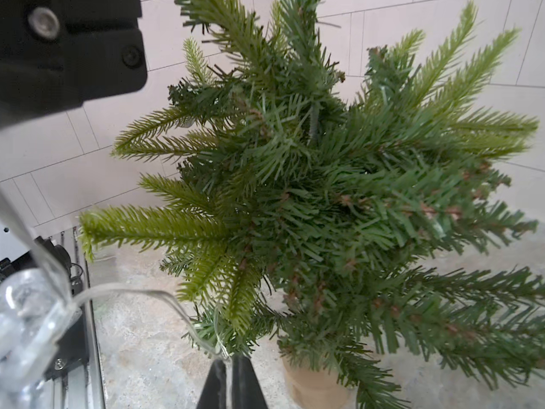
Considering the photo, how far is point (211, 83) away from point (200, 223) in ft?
0.315

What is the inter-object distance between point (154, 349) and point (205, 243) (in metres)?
0.336

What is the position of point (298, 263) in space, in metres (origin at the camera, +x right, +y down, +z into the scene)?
(0.010, 0.026, 0.135)

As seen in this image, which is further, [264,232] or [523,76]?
[523,76]

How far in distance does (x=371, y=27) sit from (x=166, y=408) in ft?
2.566

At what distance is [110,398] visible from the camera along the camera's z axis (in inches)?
13.58

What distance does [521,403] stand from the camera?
33.6cm

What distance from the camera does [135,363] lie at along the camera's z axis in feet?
1.257

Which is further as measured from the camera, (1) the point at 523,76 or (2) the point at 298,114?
(1) the point at 523,76

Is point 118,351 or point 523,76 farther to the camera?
point 523,76

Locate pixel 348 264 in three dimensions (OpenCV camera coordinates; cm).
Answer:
(3.2, 2.5, 13.2)

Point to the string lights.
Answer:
(125,290)

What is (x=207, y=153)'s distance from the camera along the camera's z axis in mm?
179

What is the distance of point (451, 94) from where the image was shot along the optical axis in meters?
0.221

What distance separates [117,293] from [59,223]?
0.352 metres

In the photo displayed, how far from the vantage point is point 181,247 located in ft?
0.469

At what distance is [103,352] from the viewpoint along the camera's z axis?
0.398 meters

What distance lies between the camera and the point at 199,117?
8.47 inches
